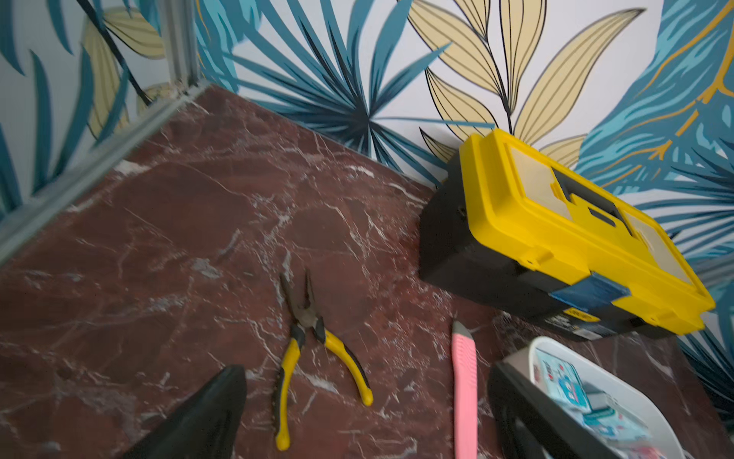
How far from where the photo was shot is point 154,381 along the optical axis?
21.8 centimetres

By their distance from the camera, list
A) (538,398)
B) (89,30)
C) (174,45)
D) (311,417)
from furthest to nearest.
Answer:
(174,45) > (89,30) > (311,417) > (538,398)

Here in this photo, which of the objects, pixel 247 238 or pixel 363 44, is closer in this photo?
pixel 247 238

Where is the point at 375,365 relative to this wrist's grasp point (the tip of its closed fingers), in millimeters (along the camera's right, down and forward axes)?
(11, 99, 203)

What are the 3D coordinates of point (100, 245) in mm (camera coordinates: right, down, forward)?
(-262, 16, 253)

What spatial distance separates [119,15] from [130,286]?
0.31 m

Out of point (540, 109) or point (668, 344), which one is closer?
point (540, 109)

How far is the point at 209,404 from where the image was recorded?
74 millimetres

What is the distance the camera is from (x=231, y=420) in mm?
86

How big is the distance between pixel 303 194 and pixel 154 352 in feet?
0.79

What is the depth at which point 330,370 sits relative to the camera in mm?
276

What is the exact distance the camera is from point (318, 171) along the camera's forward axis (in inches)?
16.73

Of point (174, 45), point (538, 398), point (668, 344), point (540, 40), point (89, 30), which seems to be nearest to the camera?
point (538, 398)

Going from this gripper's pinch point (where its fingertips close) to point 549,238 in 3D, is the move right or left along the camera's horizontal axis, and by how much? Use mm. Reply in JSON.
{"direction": "right", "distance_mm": 196}

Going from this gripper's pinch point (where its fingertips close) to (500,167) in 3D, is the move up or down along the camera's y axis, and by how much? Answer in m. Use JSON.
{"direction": "up", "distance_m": 0.115}

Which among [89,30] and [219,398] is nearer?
[219,398]

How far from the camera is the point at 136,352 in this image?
0.730 ft

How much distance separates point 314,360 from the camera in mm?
275

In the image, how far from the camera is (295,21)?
382mm

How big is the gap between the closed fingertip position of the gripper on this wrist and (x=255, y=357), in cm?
20.6

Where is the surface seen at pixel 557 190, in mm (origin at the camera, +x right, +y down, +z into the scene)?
(237, -44, 317)

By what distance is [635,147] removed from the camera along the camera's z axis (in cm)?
45.5

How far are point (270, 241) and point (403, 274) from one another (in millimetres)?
193

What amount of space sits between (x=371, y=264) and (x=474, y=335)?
182mm

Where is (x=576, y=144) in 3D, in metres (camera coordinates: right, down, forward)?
(0.379, -0.142, 0.463)

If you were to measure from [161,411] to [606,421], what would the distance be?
20.47 inches

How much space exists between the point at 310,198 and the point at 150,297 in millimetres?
216
